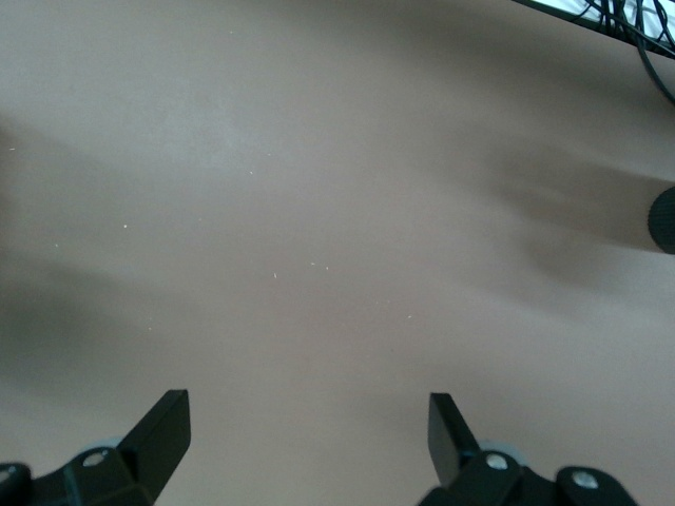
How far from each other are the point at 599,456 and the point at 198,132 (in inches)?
28.22

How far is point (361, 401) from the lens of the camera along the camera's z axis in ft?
1.88

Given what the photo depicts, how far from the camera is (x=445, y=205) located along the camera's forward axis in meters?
0.55

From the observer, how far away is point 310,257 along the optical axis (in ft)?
1.84

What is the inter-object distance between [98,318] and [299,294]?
0.944 feet

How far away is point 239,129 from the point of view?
550 mm

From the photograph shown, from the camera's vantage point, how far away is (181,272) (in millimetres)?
566

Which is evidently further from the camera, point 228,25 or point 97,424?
point 97,424

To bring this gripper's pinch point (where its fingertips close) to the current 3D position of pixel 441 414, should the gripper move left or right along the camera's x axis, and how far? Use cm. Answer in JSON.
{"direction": "right", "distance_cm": 4.3}

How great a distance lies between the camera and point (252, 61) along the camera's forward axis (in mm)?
544

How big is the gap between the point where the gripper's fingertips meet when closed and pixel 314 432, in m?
0.46

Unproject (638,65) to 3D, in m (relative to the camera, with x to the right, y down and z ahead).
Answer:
(0.393, -0.249, 0.532)

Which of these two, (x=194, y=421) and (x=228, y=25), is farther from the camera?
(x=194, y=421)

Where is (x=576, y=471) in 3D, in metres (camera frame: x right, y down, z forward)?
(0.058, 0.053, 0.099)

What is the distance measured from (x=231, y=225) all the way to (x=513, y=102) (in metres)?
0.41

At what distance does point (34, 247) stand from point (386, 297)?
49.9cm

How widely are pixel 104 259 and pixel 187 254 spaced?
118mm

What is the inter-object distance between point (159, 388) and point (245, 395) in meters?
0.12

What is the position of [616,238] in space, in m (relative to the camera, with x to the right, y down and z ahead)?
(0.374, -0.022, 0.547)

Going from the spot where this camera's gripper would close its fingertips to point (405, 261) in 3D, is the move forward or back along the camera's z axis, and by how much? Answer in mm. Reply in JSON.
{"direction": "forward", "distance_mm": 393}

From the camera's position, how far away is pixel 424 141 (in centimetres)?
54.5

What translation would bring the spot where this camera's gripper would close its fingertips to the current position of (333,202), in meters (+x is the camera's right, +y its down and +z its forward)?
(0.002, -0.130, 0.390)

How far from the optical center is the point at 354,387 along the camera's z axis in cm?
57.1

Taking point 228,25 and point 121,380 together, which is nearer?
point 228,25

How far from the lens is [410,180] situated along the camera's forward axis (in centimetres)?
54.9
